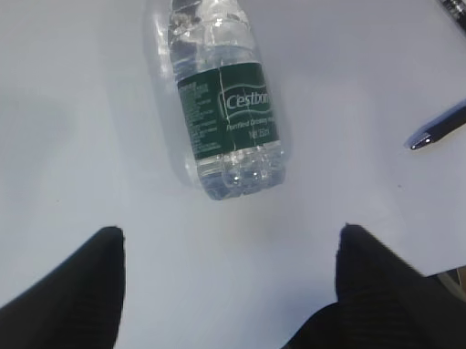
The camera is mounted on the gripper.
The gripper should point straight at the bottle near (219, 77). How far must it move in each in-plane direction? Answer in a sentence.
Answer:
To face the bottle near (219, 77) head-on, the hand should translate 0.6 centimeters to the left and 0.9 centimeters up.
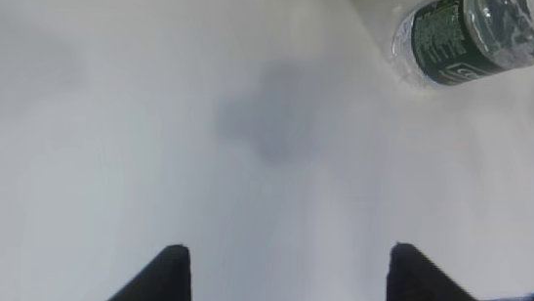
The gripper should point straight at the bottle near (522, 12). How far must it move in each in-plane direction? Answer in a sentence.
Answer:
To face the bottle near (522, 12) head-on, the hand should translate 11.8 centimeters to the right and 5.2 centimeters up.
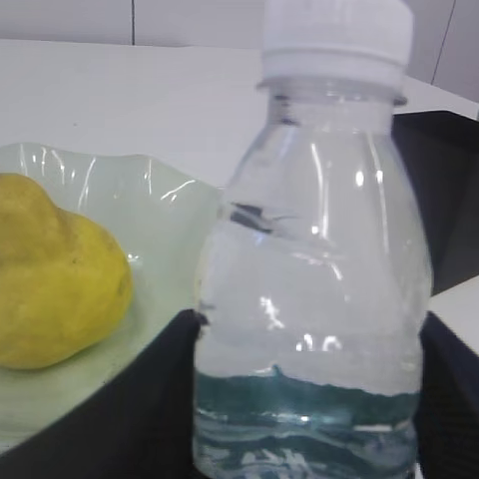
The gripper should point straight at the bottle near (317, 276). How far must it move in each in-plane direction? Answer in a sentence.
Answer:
To face the bottle near (317, 276) head-on, the hand should translate 0.2 centimeters to the right and 3.1 centimeters up.
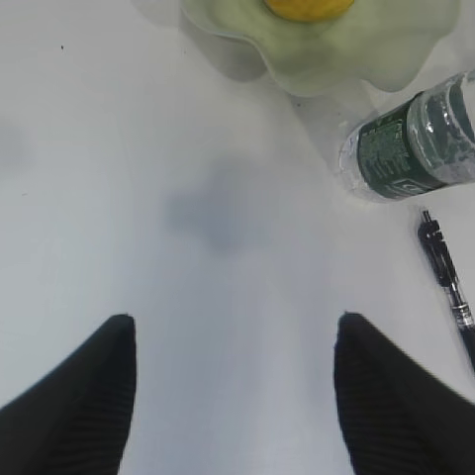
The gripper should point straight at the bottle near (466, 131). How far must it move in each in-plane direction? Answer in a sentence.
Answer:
To face the bottle near (466, 131) head-on, the hand should translate 12.0 centimeters to the right and 2.6 centimeters up.
